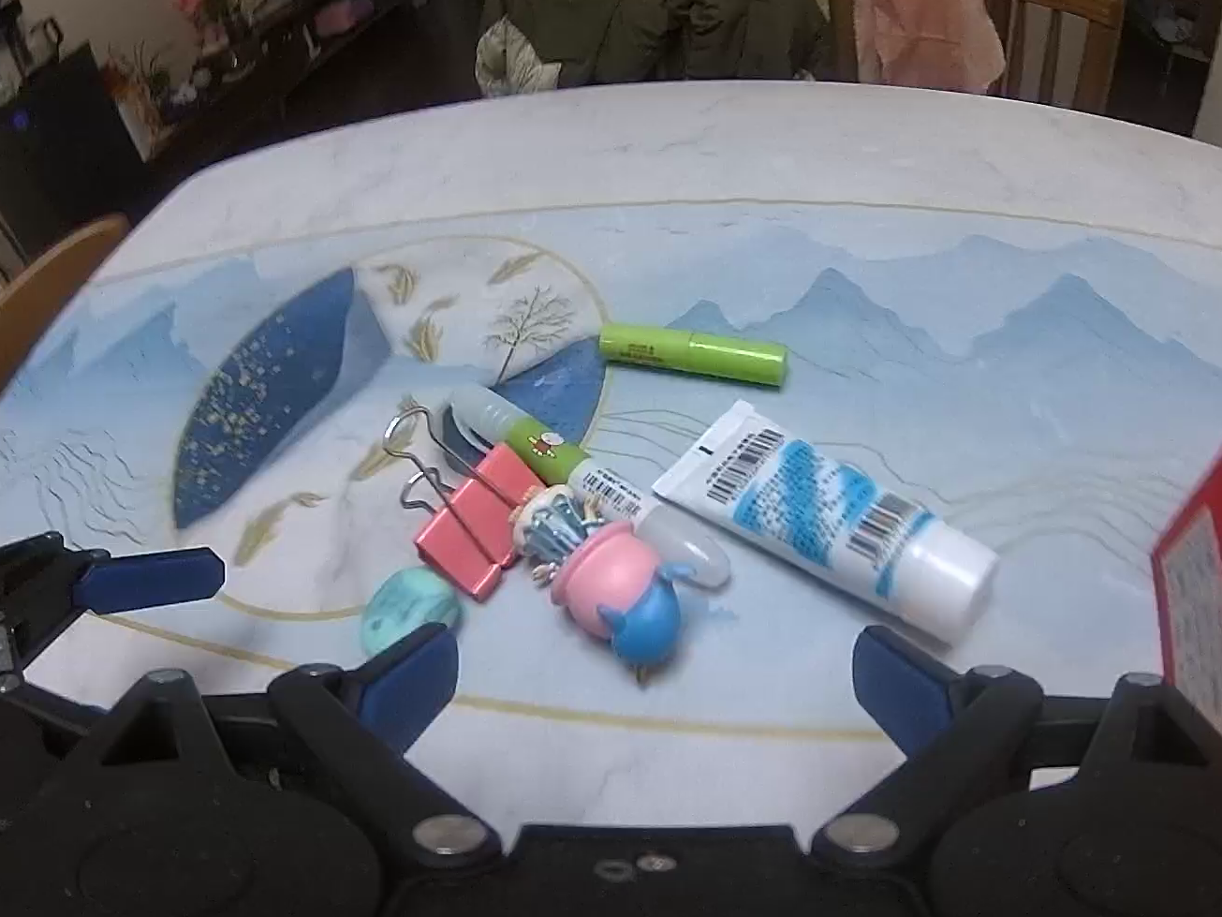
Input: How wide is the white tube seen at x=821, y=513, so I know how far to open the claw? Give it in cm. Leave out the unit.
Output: 4.0
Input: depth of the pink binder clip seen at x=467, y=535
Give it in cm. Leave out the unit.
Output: 24.7
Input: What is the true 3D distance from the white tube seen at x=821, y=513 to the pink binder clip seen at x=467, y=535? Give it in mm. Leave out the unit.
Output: 125
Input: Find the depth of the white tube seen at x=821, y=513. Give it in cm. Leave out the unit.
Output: 22.7
